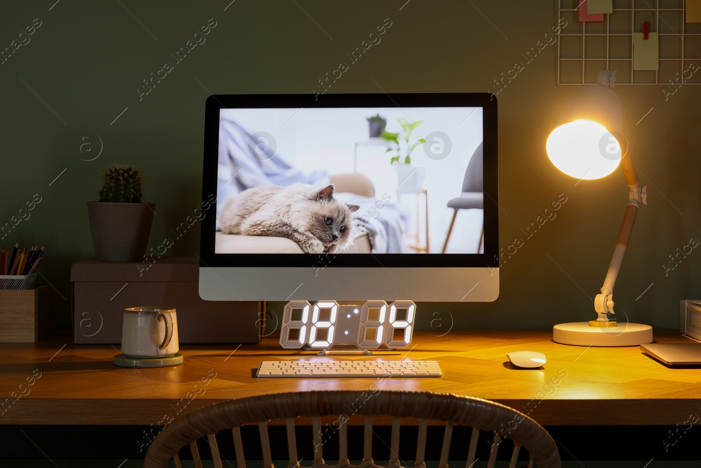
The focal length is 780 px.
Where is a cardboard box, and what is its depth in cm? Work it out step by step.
Pixel: (156, 291)
Endpoints: (73, 289), (264, 320)
Apparent size = sqrt((264 - 73)^2 + (320 - 289)^2) = 193 px
Actual size ≈ 34.3 cm
Distance = focal length * actual size / apparent size = 780 * 34.3 / 193 = 138.6 cm
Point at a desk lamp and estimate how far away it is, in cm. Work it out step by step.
Pixel: (596, 161)
Endpoints: (600, 72), (608, 344)
Apparent size = sqrt((608 - 600)^2 + (344 - 72)^2) = 272 px
Actual size ≈ 48.6 cm
Distance = focal length * actual size / apparent size = 780 * 48.6 / 272 = 139.4 cm
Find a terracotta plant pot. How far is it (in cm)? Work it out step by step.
Pixel: (120, 229)
Endpoints: (91, 233), (150, 226)
Apparent size = sqrt((150 - 91)^2 + (233 - 226)^2) = 59 px
Actual size ≈ 10.8 cm
Distance = focal length * actual size / apparent size = 780 * 10.8 / 59 = 142.8 cm
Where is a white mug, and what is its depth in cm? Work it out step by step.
Pixel: (149, 332)
Endpoints: (122, 334), (177, 330)
Apparent size = sqrt((177 - 122)^2 + (334 - 330)^2) = 55 px
Actual size ≈ 8.8 cm
Distance = focal length * actual size / apparent size = 780 * 8.8 / 55 = 124.8 cm
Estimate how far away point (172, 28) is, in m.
1.58
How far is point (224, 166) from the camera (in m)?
1.34
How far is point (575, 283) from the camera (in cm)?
160.4
